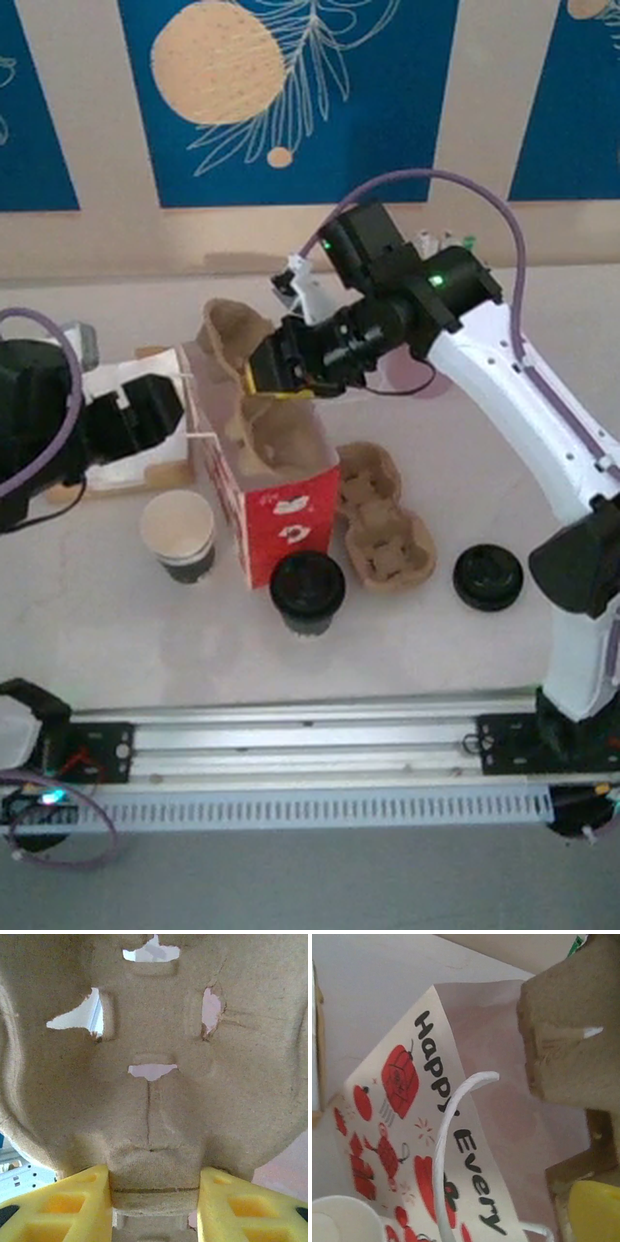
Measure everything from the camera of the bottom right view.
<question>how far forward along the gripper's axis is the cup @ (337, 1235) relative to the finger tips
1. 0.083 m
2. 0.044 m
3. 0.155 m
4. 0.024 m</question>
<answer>3.</answer>
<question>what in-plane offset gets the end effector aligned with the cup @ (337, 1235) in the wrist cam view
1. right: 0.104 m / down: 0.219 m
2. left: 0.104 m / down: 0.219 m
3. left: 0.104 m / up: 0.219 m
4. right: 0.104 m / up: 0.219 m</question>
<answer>2.</answer>
